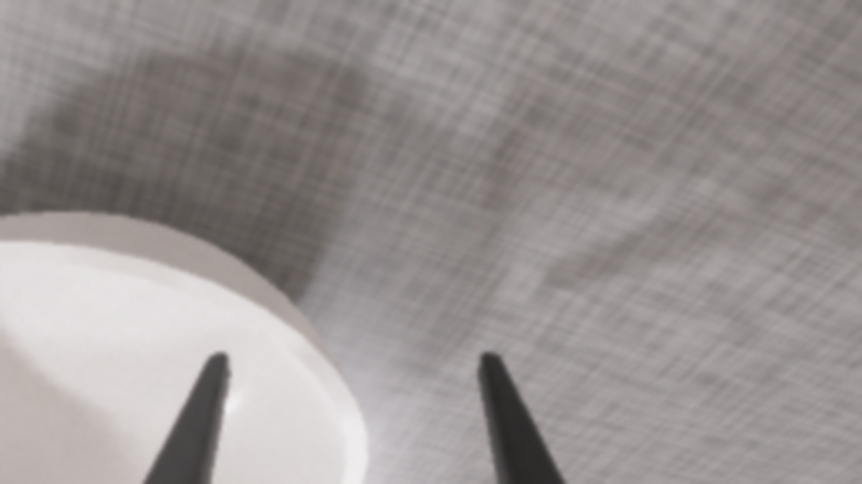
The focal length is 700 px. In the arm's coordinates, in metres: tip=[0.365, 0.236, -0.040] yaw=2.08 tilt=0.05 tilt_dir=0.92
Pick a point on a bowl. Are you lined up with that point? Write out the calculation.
Bowl: at (58, 399)
Going straight down, the gripper lands at: (353, 302)
Offset right in the image ≈ -0.055 m
Offset up in the image ≈ -0.020 m
Image right, in the arm's axes = (cos(yaw), sin(yaw)) = (cos(2.08), sin(2.08)) = (-0.487, 0.873)
Image up, in the arm's axes = (-sin(yaw), cos(yaw)) = (-0.873, -0.487)
Move = offset right * image right + offset up * image up = -0.055 * (-0.487, 0.873) + (-0.020) * (-0.873, -0.487) = (0.044, -0.038) m
Target = tip + move = (0.365, 0.236) + (0.044, -0.038) = (0.409, 0.198) m
Length of the move = sqrt(0.044^2 + (-0.038)^2) = 0.058 m
Lined up (within 0.02 m)? 0.058 >= 0.02, so no
